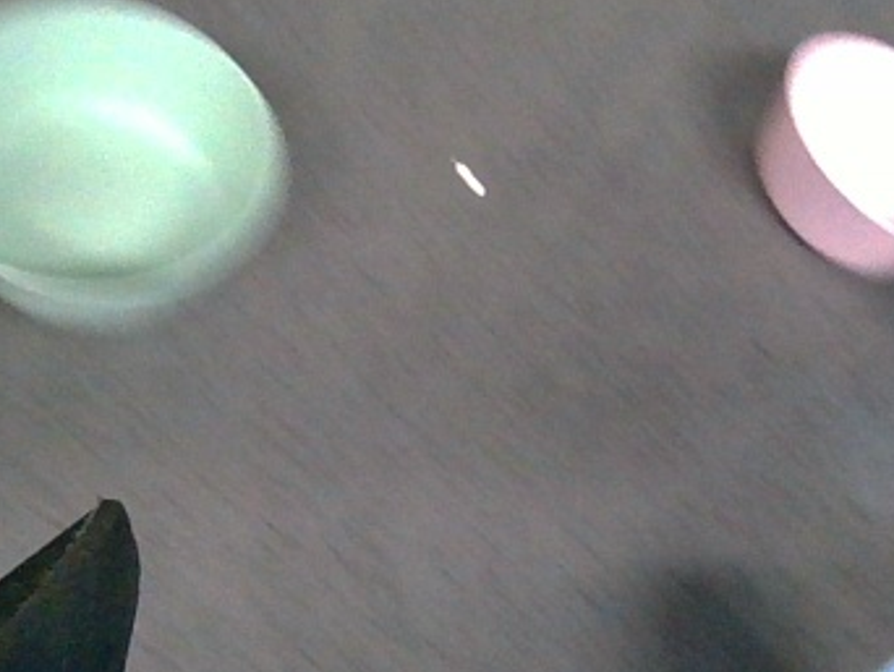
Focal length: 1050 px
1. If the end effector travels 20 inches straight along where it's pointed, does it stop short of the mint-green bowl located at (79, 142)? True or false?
false
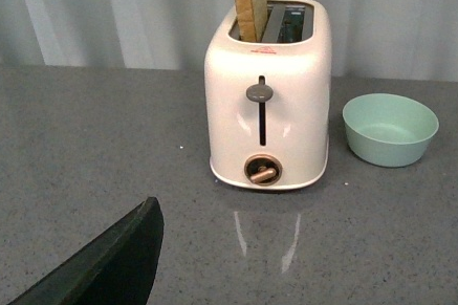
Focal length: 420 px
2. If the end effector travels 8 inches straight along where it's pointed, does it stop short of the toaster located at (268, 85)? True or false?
true
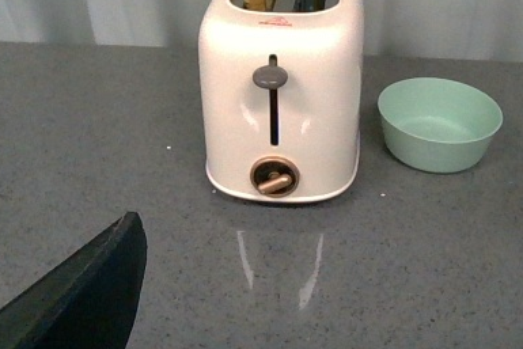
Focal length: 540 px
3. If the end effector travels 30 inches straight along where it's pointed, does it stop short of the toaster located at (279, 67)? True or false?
false
